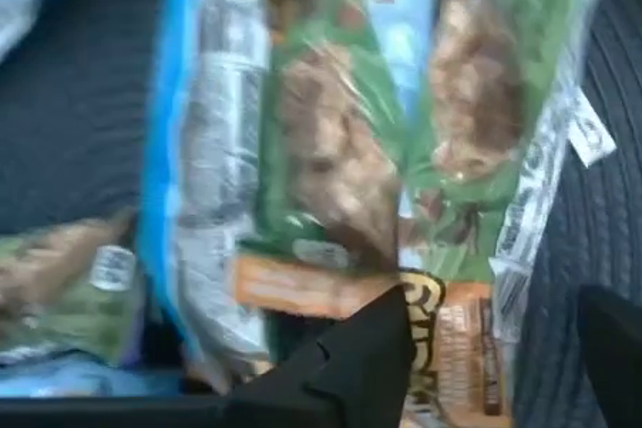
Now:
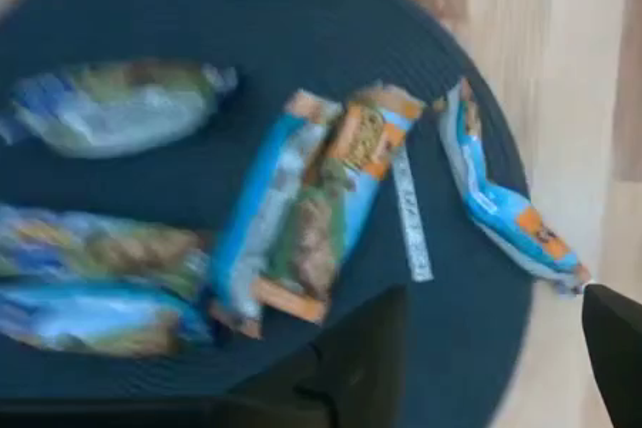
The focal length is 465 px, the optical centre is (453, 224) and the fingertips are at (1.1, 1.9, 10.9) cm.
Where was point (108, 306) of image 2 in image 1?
out of view
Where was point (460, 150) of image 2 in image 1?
out of view
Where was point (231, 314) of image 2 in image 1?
[219, 364]
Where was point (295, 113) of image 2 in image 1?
out of view
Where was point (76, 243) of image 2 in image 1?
out of view
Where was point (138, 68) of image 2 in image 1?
out of view
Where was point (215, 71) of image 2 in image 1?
out of view
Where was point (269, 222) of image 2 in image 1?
[227, 127]
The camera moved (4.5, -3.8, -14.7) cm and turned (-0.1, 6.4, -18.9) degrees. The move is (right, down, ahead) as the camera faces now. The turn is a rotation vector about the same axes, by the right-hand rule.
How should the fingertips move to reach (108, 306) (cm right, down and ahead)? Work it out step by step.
Same point in image 1: out of view, so can't triangulate
Depth ≈ 23.8 cm
Right of the camera ≈ -17.9 cm
Down from the camera ≈ 4.3 cm
From the fingertips = (right, down, depth) - fingertips = (-17.9, 4.3, 23.8) - (1.1, 1.9, 10.9) = (-19.0, 2.4, 12.9) cm
If I closed now, would that point be between the fingertips? no
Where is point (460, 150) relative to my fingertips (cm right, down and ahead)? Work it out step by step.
Same point in image 1: out of view, so can't triangulate
Depth ≈ 24.3 cm
Right of the camera = (x - centre x) · depth / focal length = (460 - 453) · 24.3 / 465 = 0.4 cm
Down from the camera = (y - centre y) · depth / focal length = (150 - 224) · 24.3 / 465 = -3.9 cm
From the fingertips = (right, down, depth) - fingertips = (0.4, -3.9, 24.3) - (1.1, 1.9, 10.9) = (-0.7, -5.8, 13.4) cm
If I closed now, would that point be between the fingertips? no
